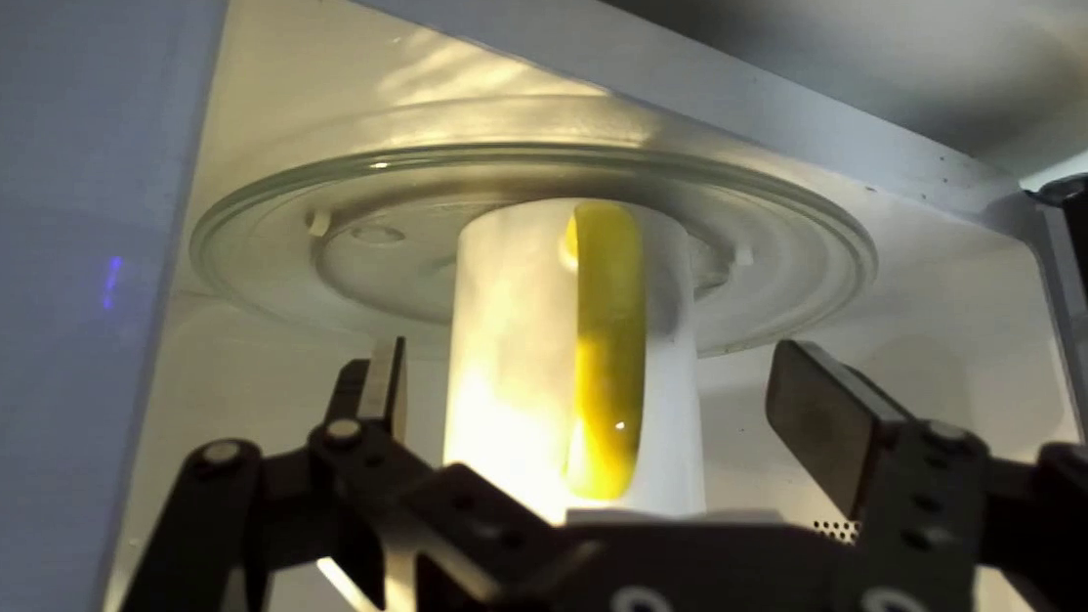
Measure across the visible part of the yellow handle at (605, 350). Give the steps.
Physical span ≈ 1.7 cm
Endpoints: (575, 351), (645, 350)
Span in pixels = √((645 - 575)² + (351 - 350)²) = 70 px
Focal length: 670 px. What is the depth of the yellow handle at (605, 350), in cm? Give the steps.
Depth = focal length · physical span / span in pixels = 670 · 1.7 / 70 = 16.3 cm
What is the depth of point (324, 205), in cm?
22.8
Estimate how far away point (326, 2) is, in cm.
14.1
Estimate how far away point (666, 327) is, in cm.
20.1
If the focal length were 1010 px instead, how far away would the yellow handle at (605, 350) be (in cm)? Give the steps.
Depth = focal length · physical span / span in pixels = 1010 · 1.7 / 70 = 24.5 cm
